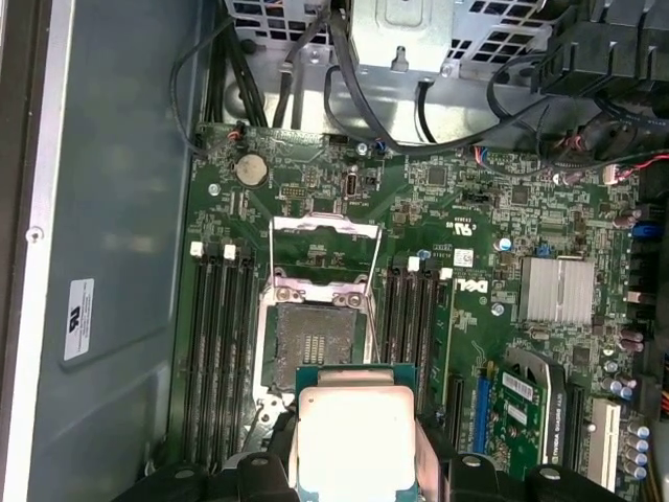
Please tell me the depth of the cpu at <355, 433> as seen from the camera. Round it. In this image, the depth of the cpu at <355, 433> is roughly 6 inches.
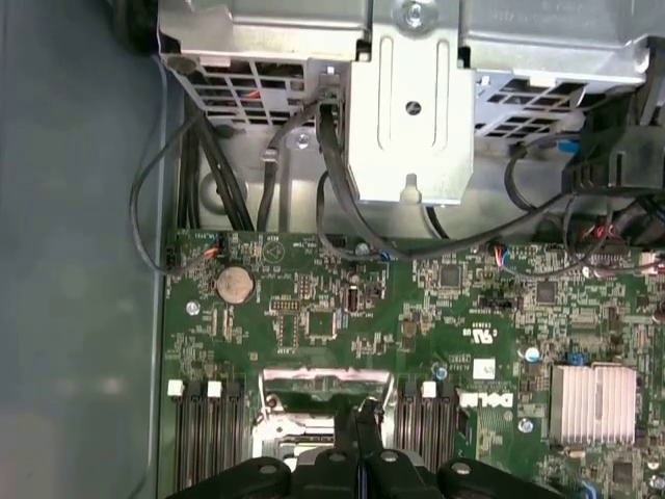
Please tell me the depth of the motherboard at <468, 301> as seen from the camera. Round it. In this image, the depth of the motherboard at <468, 301> is roughly 10 inches.
